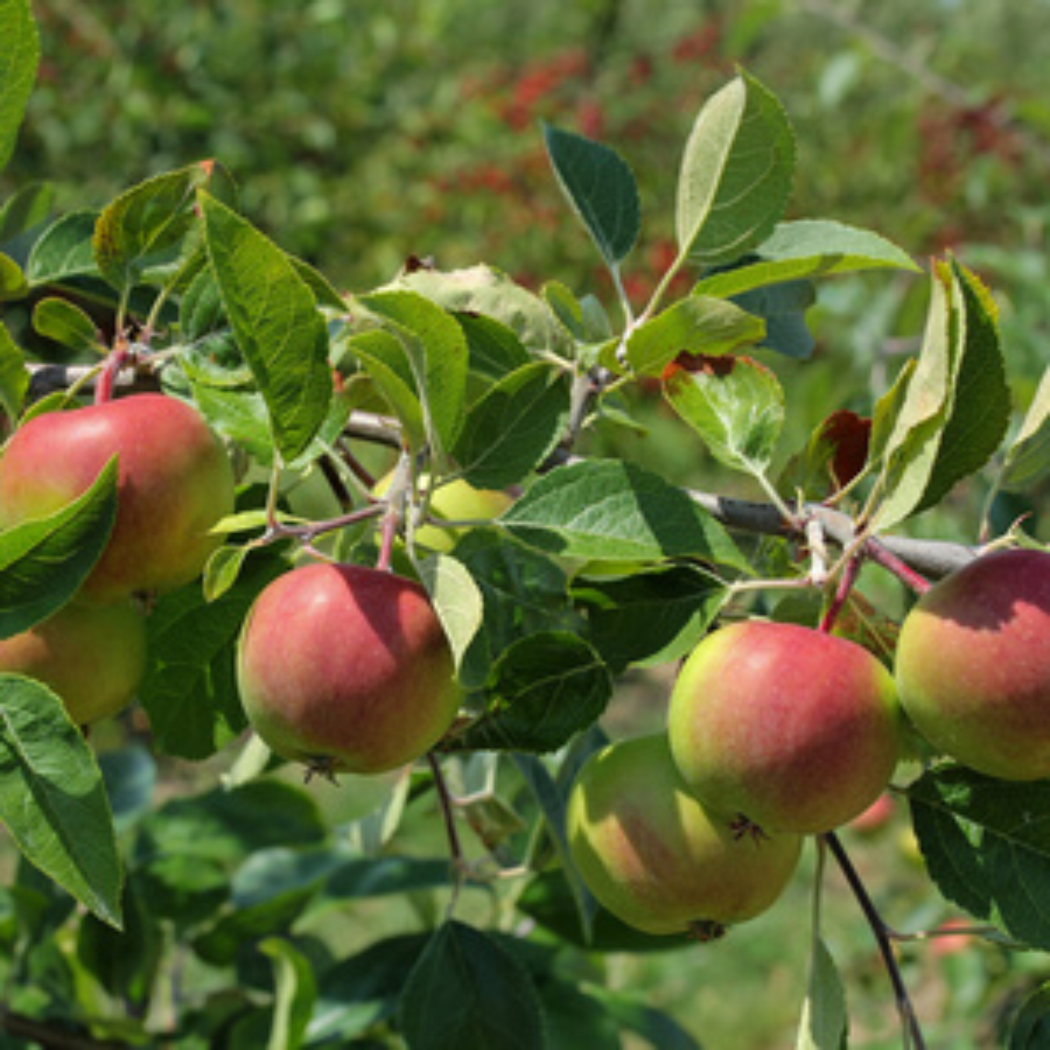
Input: Can you estimate how far the surface at x=201, y=327 is from the ripe apple at pixel x=145, y=488?
Output: 7.7 cm or so.
Input: what depth is the ripe apple at pixel x=145, y=488 at
Output: The camera is 62.2 cm from the ripe apple at pixel x=145, y=488.
Input: Given 96 cm, is the surface at x=127, y=635 nearer the camera than that?
Output: yes
Input: what is distance of the surface at x=197, y=726 to the camera
Output: It's roughly 69.8 cm from the lens.
Input: the depth at the surface at x=981, y=372?
Output: The depth is 60.8 cm.
Input: Can you tell how far the surface at x=201, y=327 is from the camera?
Output: Roughly 67.9 cm from the viewpoint.
